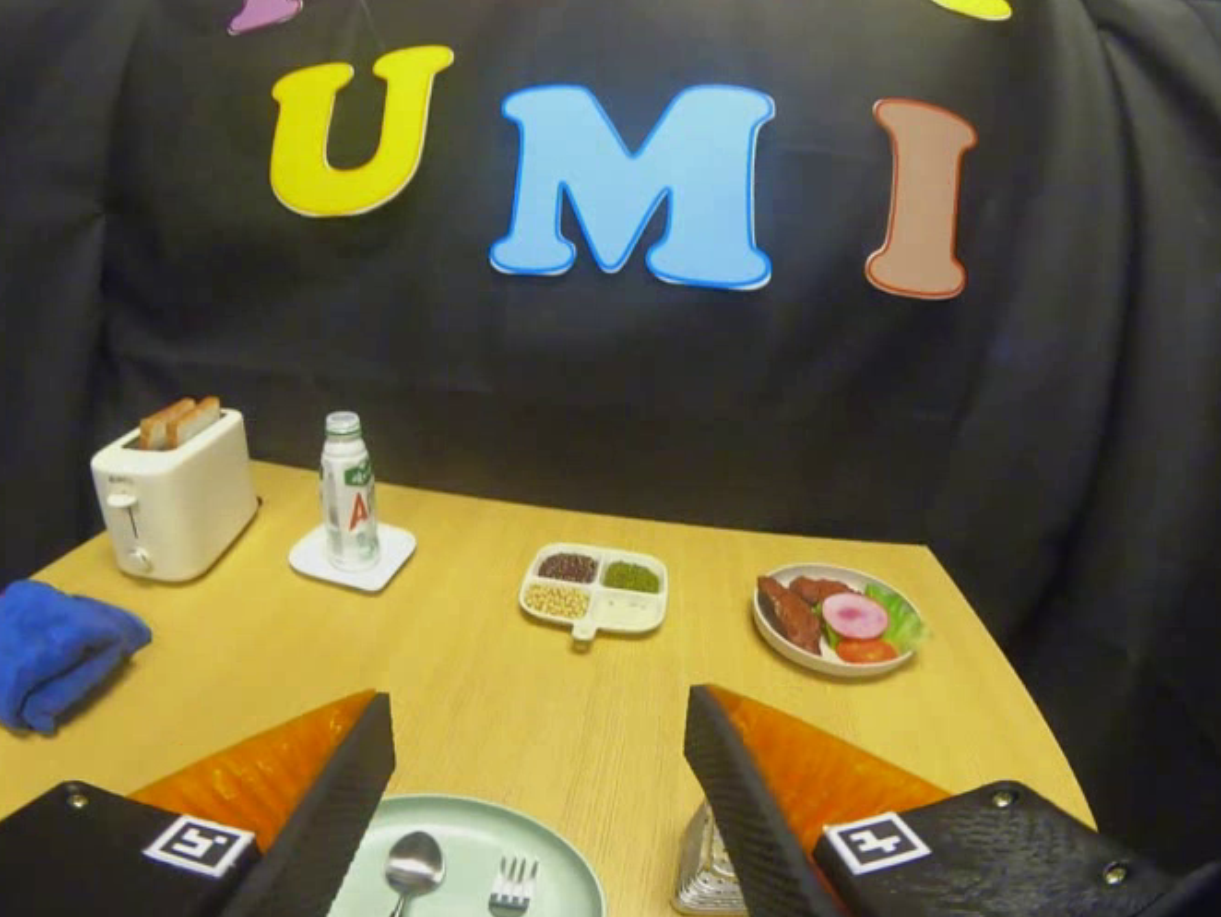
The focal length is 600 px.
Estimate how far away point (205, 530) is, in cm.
59.1
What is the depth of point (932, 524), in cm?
68.6
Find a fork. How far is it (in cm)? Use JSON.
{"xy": [515, 875], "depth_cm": 28.3}
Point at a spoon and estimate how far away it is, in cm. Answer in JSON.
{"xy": [417, 866], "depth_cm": 27.9}
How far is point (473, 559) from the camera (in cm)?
68.7
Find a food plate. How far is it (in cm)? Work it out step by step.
Location: (598, 595)
Edges: (521, 586), (664, 605)
Apparent span = √((664 − 521)² + (605 − 586)²) = 144 px
True span ≈ 14.9 cm
Depth = focal length × true span / apparent span = 600 × 14.9 / 144 = 62.1 cm
